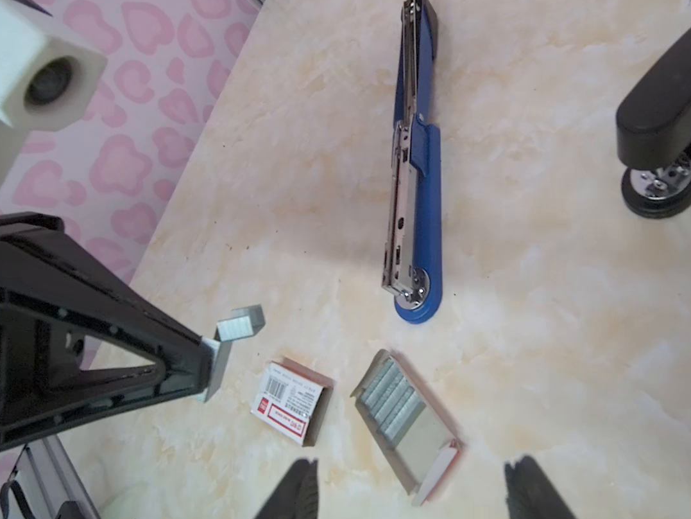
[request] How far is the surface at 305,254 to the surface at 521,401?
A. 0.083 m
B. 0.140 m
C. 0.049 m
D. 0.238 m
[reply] D
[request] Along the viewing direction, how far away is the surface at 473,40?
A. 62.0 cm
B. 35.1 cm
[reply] B
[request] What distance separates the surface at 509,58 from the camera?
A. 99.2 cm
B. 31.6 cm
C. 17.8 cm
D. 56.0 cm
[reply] B
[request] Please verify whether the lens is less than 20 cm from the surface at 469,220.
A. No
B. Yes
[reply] A
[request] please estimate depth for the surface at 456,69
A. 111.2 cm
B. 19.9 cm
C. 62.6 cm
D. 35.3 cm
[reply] D
